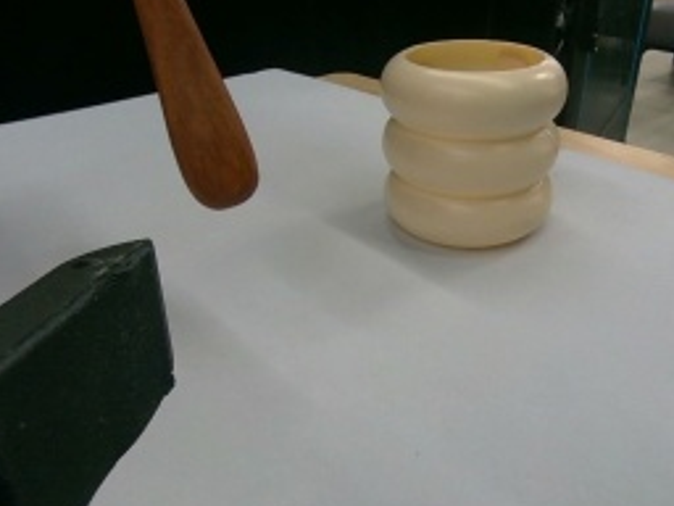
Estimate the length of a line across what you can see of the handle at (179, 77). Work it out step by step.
Actual size: about 2.3 cm
Opposite edges: (157, 85), (215, 66)
Apparent size = sqrt((215 - 157)^2 + (85 - 66)^2) = 61 px
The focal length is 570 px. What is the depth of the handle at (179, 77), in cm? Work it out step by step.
Distance from the camera = focal length * actual size / apparent size = 570 * 2.3 / 61 = 21.5 cm
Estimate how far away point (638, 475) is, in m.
0.201
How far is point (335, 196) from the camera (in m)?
0.396
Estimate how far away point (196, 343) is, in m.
0.264
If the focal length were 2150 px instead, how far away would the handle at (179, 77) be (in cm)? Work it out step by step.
Distance from the camera = focal length * actual size / apparent size = 2150 * 2.3 / 61 = 81.1 cm
